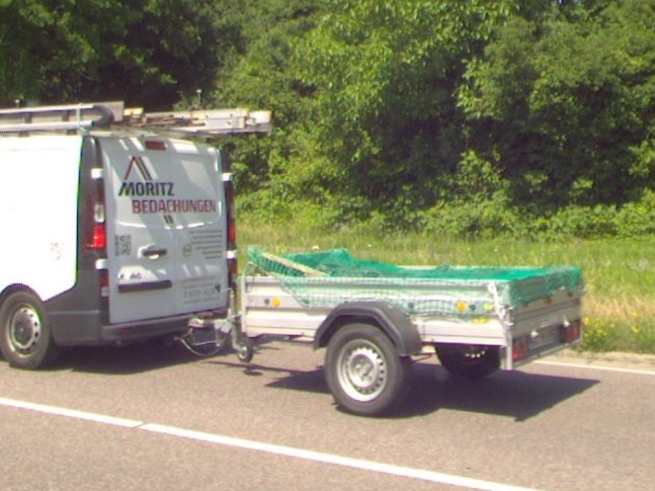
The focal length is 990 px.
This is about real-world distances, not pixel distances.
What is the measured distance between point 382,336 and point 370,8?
13.1 meters

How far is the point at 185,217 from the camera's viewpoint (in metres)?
8.80

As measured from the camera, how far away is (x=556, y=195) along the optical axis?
1902 centimetres

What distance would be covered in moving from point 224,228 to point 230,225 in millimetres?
70

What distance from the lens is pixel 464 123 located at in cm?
2073

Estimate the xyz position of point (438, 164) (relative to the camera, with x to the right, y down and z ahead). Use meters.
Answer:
(2.31, -1.63, 20.53)

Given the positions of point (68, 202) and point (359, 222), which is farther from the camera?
point (359, 222)

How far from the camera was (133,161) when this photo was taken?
27.3 feet

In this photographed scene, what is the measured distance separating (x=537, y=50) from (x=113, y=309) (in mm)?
12732

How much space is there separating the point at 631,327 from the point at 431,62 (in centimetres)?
1124

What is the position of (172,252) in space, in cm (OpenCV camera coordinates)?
(-133, 5, 864)

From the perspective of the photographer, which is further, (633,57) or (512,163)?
(512,163)

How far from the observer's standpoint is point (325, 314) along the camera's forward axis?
704cm

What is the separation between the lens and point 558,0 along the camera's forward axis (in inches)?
829

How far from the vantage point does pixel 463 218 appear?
63.8 feet

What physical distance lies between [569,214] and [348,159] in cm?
672

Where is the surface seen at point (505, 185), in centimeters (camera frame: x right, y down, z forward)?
(345, -111, 1901)

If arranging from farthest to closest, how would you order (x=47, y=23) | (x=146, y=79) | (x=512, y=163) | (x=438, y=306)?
(x=146, y=79), (x=47, y=23), (x=512, y=163), (x=438, y=306)

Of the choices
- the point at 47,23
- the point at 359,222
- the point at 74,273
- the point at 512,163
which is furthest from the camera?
the point at 47,23

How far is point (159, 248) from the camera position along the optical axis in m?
8.49

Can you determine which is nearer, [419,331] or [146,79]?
[419,331]

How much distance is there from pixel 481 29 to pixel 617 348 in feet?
37.0

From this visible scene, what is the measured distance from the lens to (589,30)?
1966cm
